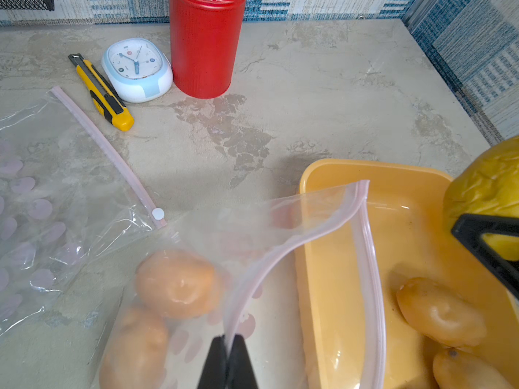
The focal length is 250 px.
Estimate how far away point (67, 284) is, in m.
0.28
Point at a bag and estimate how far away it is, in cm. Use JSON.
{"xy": [23, 198], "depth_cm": 31.3}
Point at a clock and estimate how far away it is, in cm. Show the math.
Location: (135, 65)
Edge pixels: (122, 40), (154, 98)
Size in the image = sqrt((154 - 122)^2 + (98 - 40)^2) = 66 px
True size ≈ 10.6 cm
Depth = focal length * true size / size in the image = 250 * 10.6 / 66 = 40.2 cm
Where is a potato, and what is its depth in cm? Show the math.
Location: (438, 314)
Edge pixels: (426, 335), (454, 294)
Size in the image = sqrt((454 - 426)^2 + (335 - 294)^2) = 50 px
True size ≈ 5.4 cm
Depth = focal length * true size / size in the image = 250 * 5.4 / 50 = 27.0 cm
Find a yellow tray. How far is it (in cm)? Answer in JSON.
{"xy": [416, 248], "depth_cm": 36.6}
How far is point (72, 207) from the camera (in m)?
0.32
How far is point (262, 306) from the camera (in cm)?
30.8
